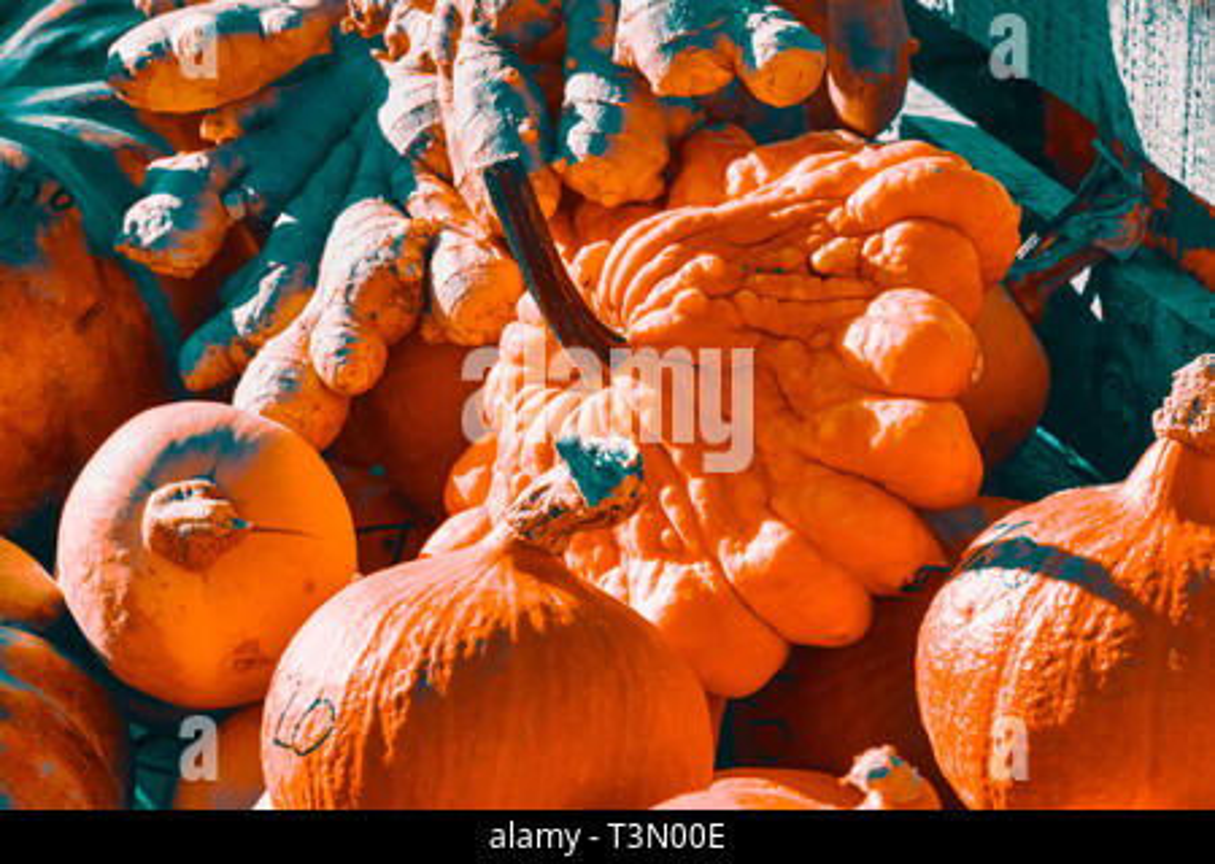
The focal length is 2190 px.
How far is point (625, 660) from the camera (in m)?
0.711
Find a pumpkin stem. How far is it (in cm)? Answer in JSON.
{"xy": [544, 263], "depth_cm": 83.0}
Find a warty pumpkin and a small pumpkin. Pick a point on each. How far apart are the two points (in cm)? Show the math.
Warty pumpkin: pixel (811, 392), depth ≈ 81.2 cm
Small pumpkin: pixel (490, 679), depth ≈ 69.3 cm
Difference across the image ≈ 14.6 cm
Depth difference = 81.2 − 69.3 = 11.9 cm
Straight-line distance = √(difference across the image² + depth difference²) = √(14.6² + 11.9²) = 18.8 cm
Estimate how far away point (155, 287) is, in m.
1.010
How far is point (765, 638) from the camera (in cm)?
79.9
